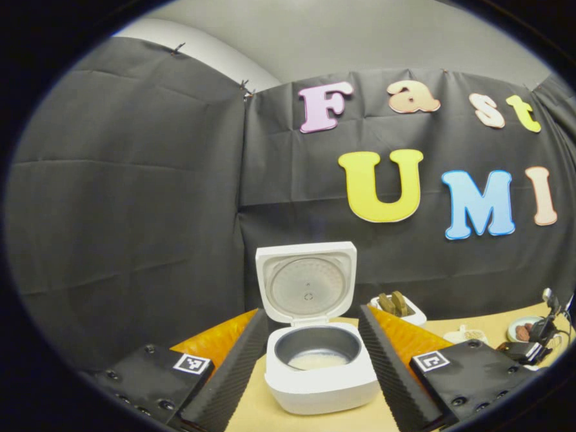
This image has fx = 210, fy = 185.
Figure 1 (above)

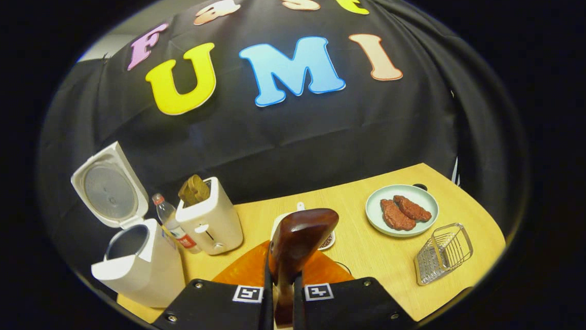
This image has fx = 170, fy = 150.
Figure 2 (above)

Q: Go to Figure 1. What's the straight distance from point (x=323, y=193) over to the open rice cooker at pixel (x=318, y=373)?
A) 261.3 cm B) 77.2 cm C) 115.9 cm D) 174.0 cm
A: B) 77.2 cm
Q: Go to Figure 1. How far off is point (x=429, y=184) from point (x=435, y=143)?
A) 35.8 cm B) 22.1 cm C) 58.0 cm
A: B) 22.1 cm
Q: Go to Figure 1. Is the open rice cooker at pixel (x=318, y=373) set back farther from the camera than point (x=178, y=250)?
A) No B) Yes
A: A) No
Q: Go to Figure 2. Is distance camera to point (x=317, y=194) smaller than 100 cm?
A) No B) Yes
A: B) Yes
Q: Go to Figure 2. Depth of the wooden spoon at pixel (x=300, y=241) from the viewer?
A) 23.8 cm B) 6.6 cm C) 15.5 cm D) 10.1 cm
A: B) 6.6 cm
